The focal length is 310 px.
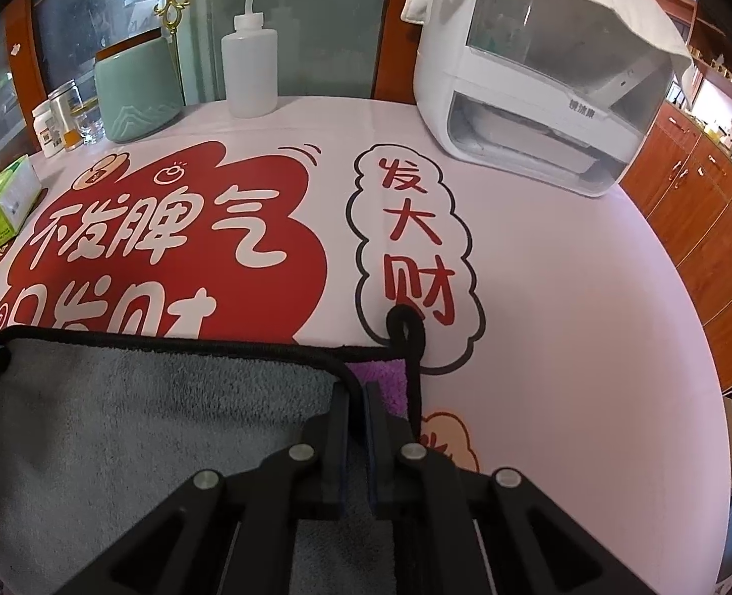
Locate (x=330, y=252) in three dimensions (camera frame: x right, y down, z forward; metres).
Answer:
(-0.021, -0.028, 0.187)

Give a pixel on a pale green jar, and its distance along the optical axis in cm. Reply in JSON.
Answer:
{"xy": [134, 90], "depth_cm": 21.4}

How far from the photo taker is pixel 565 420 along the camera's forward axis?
0.461 ft

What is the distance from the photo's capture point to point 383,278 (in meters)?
0.18

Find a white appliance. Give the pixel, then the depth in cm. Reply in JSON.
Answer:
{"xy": [540, 90], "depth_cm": 18.2}

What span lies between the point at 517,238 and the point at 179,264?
9.64 inches

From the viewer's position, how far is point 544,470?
124 millimetres

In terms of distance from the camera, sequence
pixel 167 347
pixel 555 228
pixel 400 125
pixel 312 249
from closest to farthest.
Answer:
pixel 167 347
pixel 312 249
pixel 555 228
pixel 400 125

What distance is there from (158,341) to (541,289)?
0.24 meters

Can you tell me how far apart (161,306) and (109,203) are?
0.15 meters

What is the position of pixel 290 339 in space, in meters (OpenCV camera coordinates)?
(-0.038, 0.021, 0.151)

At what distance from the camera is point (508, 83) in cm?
18.4

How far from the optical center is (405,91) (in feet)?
1.18

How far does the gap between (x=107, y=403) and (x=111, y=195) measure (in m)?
0.21

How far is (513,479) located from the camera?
2.42 inches

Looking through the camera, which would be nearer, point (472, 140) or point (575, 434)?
point (575, 434)

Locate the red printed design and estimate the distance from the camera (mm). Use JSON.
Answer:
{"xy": [167, 226], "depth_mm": 186}

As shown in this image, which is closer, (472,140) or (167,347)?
(167,347)

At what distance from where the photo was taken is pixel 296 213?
8.03 inches

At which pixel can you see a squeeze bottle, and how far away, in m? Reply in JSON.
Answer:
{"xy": [250, 64], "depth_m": 0.246}

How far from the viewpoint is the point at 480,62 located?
177 millimetres
